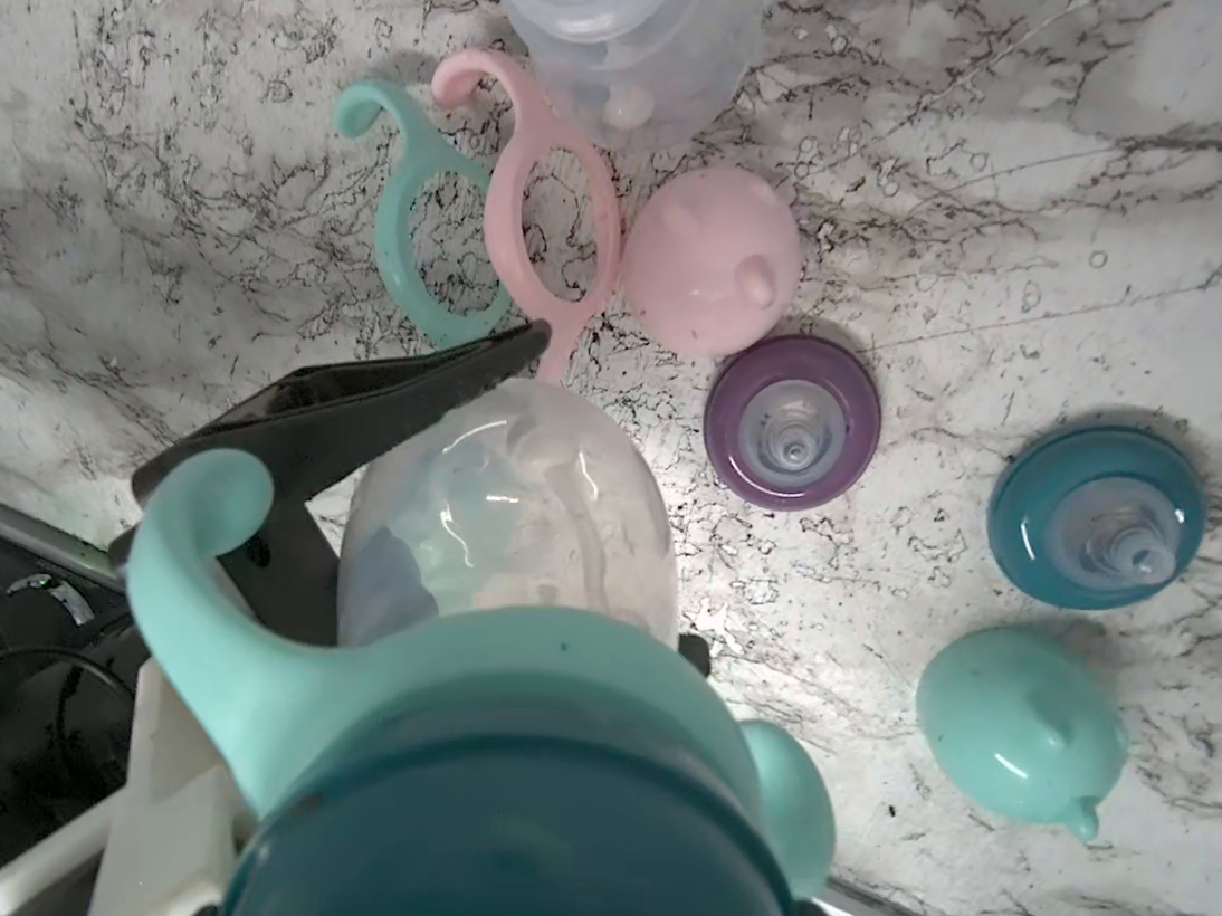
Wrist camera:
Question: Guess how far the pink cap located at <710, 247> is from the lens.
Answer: 25.8 centimetres

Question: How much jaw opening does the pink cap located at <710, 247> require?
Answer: 6.0 centimetres

